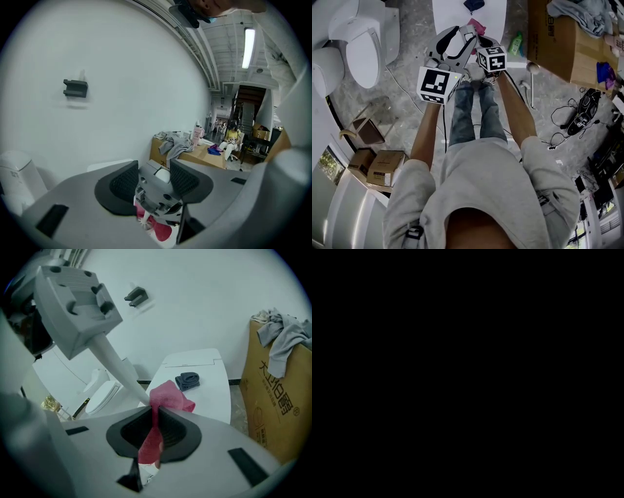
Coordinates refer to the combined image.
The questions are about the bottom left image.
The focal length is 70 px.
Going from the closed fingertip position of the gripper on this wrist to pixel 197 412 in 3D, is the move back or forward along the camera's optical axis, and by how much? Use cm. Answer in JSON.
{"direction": "forward", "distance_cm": 10.4}

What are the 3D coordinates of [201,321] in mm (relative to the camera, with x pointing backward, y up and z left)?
(-420, 367, -322)

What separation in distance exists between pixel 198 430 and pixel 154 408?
0.071 metres

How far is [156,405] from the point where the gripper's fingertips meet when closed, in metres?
0.007

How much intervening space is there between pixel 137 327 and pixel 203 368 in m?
0.686

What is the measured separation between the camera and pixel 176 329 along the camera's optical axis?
0.537 metres

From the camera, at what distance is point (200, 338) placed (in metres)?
0.497

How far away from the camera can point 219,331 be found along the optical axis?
400 millimetres

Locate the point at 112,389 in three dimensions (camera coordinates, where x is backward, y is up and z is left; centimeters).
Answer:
(-63.4, -16.2, 42.9)

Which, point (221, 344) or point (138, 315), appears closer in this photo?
point (221, 344)

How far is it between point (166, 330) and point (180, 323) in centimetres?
13.2

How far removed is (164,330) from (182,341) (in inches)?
7.03

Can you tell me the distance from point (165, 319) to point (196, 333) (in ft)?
0.899

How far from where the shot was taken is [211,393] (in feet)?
0.770

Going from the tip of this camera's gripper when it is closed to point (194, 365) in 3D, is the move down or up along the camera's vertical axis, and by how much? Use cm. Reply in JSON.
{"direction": "up", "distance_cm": 9.6}

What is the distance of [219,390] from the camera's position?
0.228 metres

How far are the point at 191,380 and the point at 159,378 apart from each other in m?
0.197

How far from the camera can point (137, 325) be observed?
641 mm

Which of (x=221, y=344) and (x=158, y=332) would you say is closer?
(x=221, y=344)

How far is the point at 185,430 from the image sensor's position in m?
0.051

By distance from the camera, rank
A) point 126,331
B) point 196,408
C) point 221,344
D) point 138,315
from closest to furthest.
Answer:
point 196,408
point 221,344
point 138,315
point 126,331

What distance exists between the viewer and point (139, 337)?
0.721 m

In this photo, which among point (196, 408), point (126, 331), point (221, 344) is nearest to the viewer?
point (196, 408)

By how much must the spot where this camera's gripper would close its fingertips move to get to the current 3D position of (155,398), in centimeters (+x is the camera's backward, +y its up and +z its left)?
(-0.4, 1.2, -0.5)

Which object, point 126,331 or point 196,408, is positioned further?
point 126,331

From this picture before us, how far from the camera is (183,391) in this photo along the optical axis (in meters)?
0.295

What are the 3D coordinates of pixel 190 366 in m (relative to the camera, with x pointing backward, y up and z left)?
(-0.398, 0.035, -0.195)
